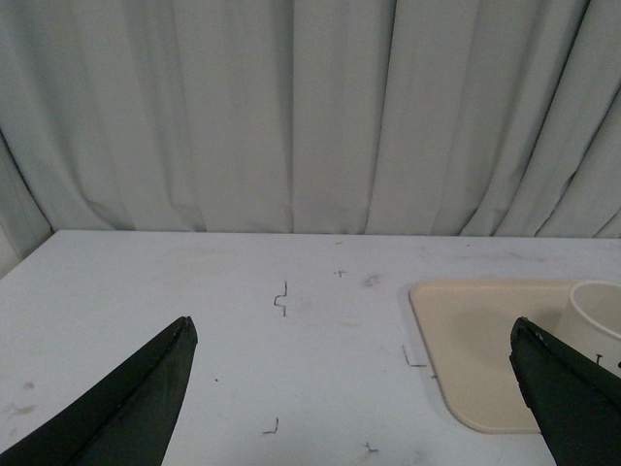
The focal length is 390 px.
would 4 in of forward travel leave the gripper short of the mug
A. Yes B. No
Answer: A
Looking at the image, does the mug sit to the right of the end effector?
A. Yes B. No
Answer: A
Vertical misalignment, gripper frame, to the mug: how much and which way?
A. up 7 in B. down 7 in
Answer: B
